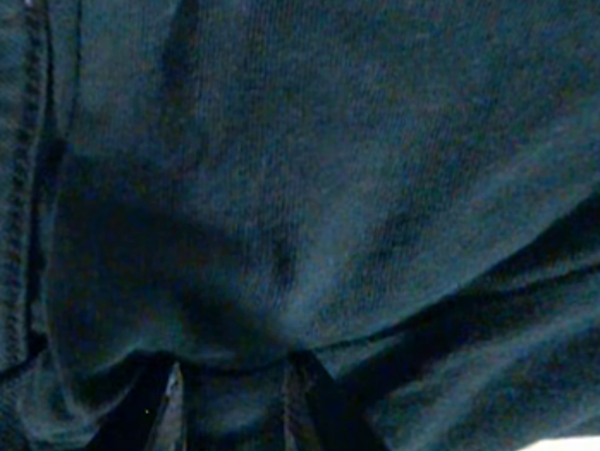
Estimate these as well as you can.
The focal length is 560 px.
[INFO] jaw alignment to the shirt at <375, 93> (meters): right 0.02, then up 0.05
[INFO] the shirt at <375, 93> depth (from camera) (meters): 0.09
